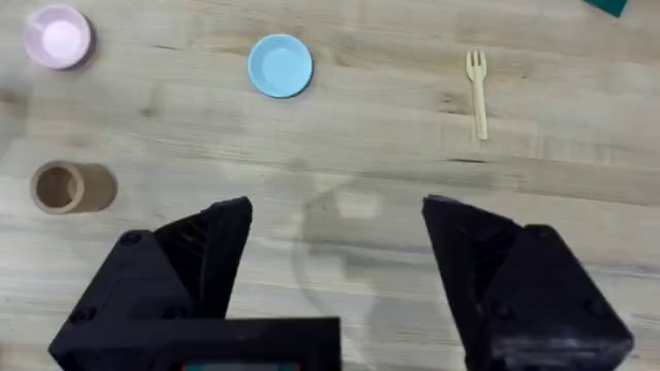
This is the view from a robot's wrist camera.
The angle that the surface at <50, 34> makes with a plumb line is 89 degrees.
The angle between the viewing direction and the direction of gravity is 2 degrees.
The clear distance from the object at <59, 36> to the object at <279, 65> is 190 mm.
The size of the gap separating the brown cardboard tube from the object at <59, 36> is 121 mm.
